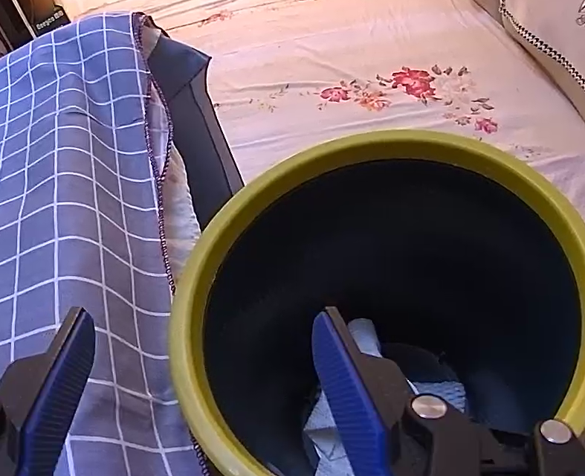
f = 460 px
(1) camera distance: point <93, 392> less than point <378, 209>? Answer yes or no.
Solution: yes
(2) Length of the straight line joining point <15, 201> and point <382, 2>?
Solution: 1465 mm
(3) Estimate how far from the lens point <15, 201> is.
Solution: 241 mm
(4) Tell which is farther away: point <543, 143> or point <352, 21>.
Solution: point <352, 21>
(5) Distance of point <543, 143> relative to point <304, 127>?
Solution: 552 mm
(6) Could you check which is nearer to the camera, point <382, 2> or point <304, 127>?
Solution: point <304, 127>
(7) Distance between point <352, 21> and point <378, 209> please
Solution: 1249 mm
